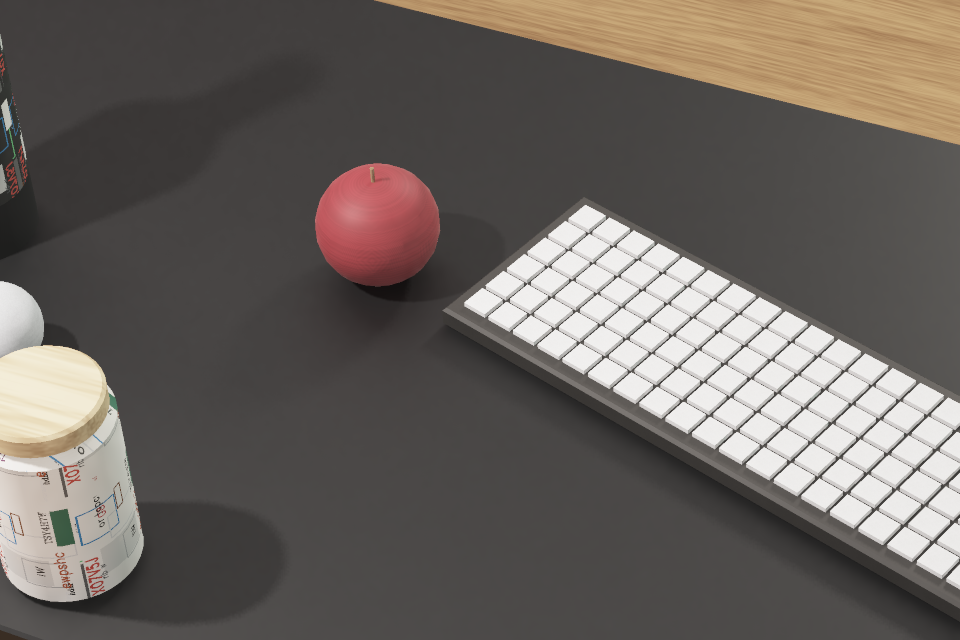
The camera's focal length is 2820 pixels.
What's the 3D distance pixel (735, 404) to the jar at pixel (63, 477)?
Answer:
approx 0.38m
Say the depth of the jar at pixel (63, 477).
Answer:
About 1.46m from the camera.
distance from camera to pixel (765, 483)?
Answer:
About 1.55m.
distance from the keyboard at pixel (736, 390) to pixel (696, 182)?
Answer:
About 0.20m, straight-line.
